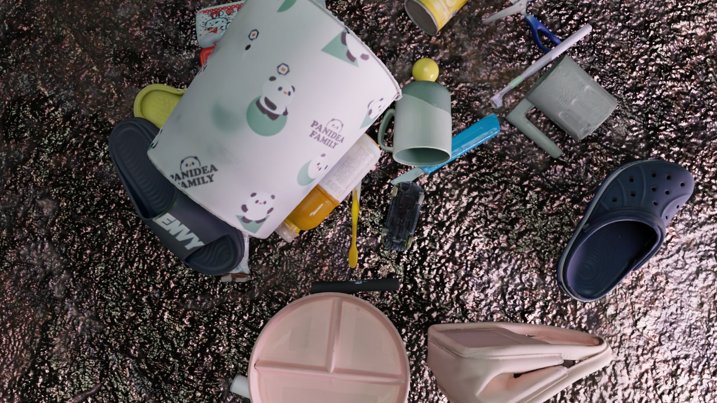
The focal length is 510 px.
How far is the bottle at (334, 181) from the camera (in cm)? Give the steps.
Endpoints: (375, 142), (285, 240)
Physical size ≈ 19.2 cm
Apparent size = √((375 - 285)² + (240 - 142)²) = 133 px
Depth = focal length · physical size / apparent size = 510 · 19.2 / 133 = 73.6 cm
